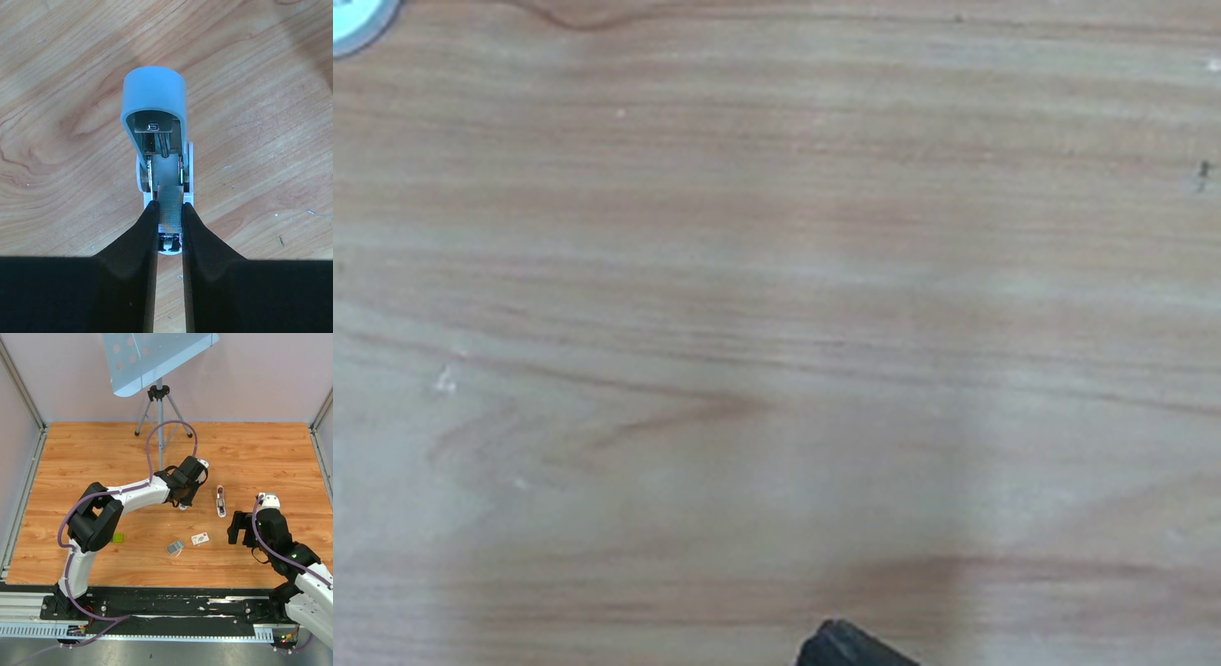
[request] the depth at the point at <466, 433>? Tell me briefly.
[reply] Roughly 9.1 inches from the viewpoint.
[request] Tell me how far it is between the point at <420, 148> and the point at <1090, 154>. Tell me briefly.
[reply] Just about 4.1 inches.
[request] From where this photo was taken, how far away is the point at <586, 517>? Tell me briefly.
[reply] 9.0 inches, roughly.
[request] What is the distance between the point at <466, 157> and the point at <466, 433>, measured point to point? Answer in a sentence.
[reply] It comes to 1.8 inches.
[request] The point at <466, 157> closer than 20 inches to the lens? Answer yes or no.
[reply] yes
